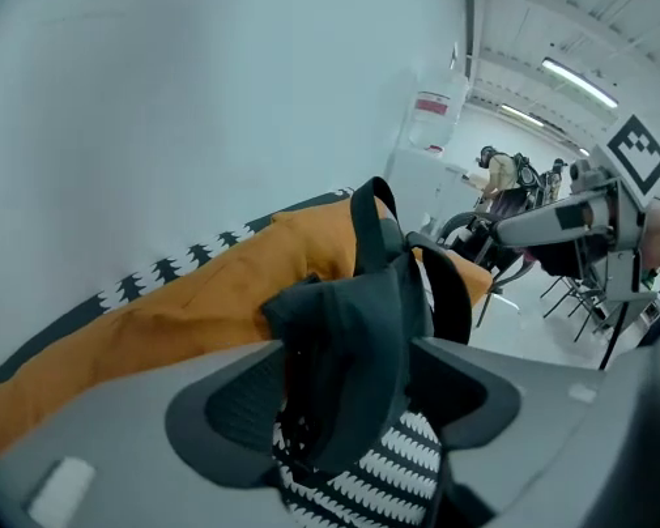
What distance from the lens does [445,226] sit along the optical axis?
1081 mm

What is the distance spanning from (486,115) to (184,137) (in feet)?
22.964

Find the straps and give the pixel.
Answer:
[365,230]

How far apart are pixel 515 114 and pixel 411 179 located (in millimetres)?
6025

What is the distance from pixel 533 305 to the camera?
1.389 metres

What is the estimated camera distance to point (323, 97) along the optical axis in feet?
1.401

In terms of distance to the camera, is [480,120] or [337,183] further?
[480,120]

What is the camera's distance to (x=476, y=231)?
0.828m

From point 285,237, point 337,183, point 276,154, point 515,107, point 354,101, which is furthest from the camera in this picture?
point 515,107

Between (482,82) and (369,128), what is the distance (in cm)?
537.5

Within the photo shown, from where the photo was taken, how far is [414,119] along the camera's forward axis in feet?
2.798

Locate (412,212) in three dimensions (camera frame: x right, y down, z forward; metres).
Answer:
(0.494, -0.311, 1.093)

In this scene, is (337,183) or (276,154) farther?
(337,183)

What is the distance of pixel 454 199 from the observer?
179.1cm

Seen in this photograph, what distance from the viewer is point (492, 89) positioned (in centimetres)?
272.4

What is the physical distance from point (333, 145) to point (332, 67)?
23.7 centimetres

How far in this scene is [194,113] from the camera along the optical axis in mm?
235

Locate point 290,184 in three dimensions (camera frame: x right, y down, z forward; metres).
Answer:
(-0.110, -0.214, 0.511)
